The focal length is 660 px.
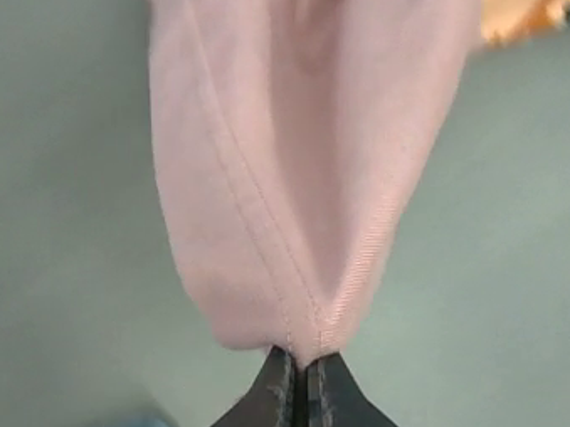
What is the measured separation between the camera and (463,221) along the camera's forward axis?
427mm

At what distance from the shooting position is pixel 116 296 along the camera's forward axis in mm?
420

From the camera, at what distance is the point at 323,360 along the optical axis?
12.7 centimetres

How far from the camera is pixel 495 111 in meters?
0.430

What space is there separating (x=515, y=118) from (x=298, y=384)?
0.359m

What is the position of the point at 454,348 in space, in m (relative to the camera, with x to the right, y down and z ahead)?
(0.112, 0.089, 0.423)

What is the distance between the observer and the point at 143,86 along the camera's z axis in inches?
16.74

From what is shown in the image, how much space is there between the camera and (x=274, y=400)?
103 mm

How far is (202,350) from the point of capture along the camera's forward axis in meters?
0.420

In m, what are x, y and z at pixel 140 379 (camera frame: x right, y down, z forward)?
(-0.092, 0.106, 0.418)

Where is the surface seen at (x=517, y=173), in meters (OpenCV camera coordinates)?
(0.152, -0.026, 0.429)

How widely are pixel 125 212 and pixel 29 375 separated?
0.119 meters

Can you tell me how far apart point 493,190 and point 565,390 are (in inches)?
5.64

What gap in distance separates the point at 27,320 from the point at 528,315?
32.3 cm

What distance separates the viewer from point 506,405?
0.423 m

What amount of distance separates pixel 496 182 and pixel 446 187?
0.034 meters

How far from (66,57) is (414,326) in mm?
277

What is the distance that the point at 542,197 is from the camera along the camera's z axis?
42.8 centimetres
